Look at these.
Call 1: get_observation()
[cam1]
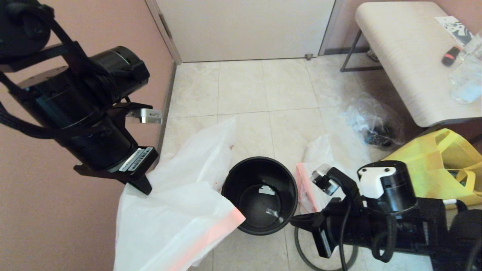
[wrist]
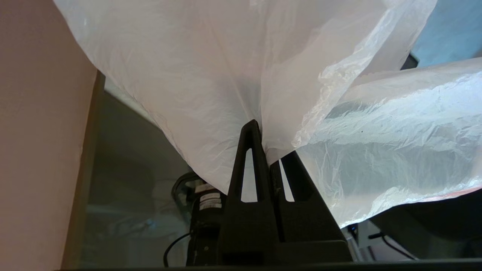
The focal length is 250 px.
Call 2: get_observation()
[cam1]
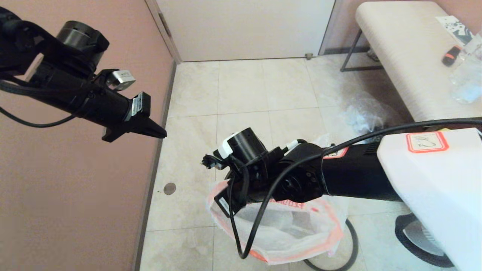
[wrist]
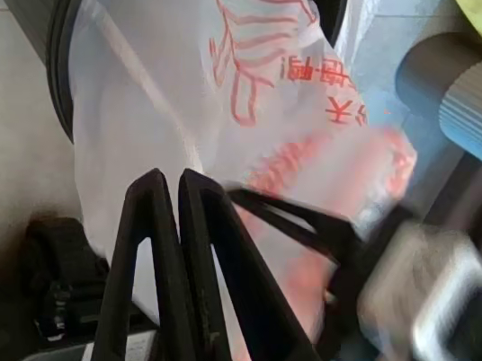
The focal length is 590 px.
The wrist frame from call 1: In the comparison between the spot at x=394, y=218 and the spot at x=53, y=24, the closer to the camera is the spot at x=394, y=218.
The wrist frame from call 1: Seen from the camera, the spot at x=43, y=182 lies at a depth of 34.7 cm.
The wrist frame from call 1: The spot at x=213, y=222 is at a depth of 40.3 cm.
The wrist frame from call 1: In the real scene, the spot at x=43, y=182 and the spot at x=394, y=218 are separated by 49.0 cm, point to point.
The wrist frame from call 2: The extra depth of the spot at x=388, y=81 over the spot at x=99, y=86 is 72.6 cm.
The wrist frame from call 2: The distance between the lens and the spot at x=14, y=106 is 68.7 cm.
